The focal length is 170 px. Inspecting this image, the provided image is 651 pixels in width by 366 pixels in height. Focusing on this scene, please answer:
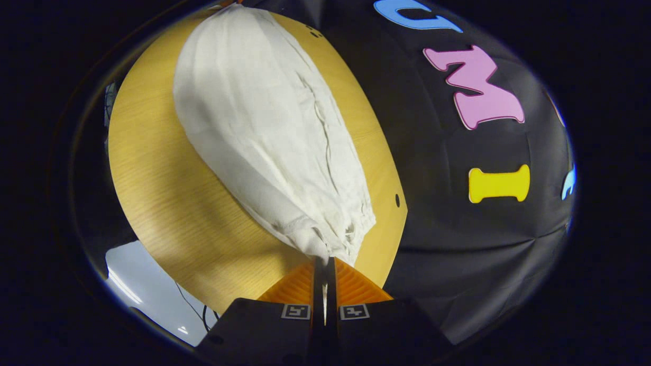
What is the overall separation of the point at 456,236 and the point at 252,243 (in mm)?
876

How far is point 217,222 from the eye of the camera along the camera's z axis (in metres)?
0.124

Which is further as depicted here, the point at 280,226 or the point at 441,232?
the point at 441,232

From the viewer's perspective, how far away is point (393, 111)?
0.561 meters

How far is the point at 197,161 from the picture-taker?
4.69 inches

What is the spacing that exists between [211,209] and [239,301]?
95mm

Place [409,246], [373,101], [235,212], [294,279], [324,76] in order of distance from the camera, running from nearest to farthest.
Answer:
[294,279], [235,212], [324,76], [373,101], [409,246]

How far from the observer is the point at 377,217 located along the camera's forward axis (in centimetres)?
40.4

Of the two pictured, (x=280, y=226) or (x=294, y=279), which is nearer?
(x=294, y=279)

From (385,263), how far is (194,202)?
0.470 m

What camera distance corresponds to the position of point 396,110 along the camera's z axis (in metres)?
0.547

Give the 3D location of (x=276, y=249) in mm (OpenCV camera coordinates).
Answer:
(-52, 81, 165)

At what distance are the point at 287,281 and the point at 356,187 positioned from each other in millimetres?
239

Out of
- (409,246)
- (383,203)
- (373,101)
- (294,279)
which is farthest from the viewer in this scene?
(409,246)

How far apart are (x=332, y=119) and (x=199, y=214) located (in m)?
0.274

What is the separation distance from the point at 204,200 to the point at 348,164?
0.804ft

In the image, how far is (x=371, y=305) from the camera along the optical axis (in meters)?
0.063

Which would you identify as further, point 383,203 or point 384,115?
point 384,115

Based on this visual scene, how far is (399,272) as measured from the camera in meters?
0.634

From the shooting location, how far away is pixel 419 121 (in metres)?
0.515

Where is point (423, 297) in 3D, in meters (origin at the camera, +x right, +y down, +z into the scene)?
(0.439, 0.568, 0.483)

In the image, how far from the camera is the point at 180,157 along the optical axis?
4.15 inches

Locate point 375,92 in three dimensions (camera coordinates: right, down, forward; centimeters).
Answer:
(19.7, -40.6, 55.8)
